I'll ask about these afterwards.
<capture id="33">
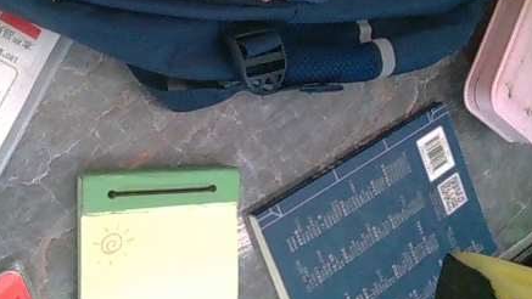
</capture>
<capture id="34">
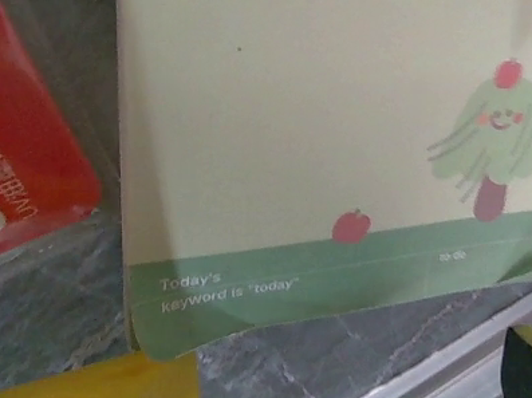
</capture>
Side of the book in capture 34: right.
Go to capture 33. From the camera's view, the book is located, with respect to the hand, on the right.
